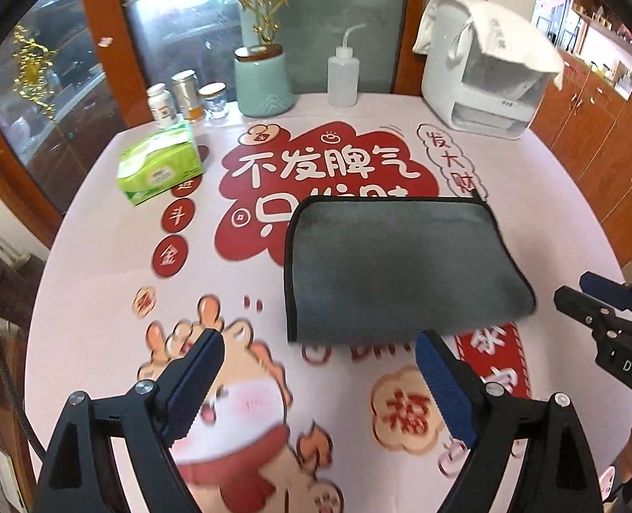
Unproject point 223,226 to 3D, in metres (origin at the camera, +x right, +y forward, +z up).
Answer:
(-0.121, 0.333, 0.039)

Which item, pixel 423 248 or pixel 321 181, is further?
pixel 321 181

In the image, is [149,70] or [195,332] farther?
[149,70]

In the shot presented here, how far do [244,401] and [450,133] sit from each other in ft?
1.877

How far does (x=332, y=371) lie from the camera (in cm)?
24.3

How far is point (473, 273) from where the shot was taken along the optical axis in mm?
278

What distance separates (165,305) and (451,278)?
332 millimetres

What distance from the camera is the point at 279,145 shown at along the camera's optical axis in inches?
16.53

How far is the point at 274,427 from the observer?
0.215 metres

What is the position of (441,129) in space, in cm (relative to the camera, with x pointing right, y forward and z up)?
(25.7, 46.2, 26.0)

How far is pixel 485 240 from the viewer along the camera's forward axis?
306 millimetres

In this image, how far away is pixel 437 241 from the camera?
30.6cm

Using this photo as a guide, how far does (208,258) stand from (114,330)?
0.525 feet

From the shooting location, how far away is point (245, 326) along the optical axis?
0.877ft

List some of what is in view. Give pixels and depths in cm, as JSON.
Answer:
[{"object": "grey towel", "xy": [393, 266], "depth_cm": 28.6}, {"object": "squeeze bottle", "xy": [343, 75], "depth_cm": 43.1}, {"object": "green tissue pack", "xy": [160, 164], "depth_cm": 32.9}, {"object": "teal vase", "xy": [264, 81], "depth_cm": 40.2}]

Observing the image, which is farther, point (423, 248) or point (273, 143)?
point (273, 143)

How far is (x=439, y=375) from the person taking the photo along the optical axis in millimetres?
88

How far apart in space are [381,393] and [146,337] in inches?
10.39
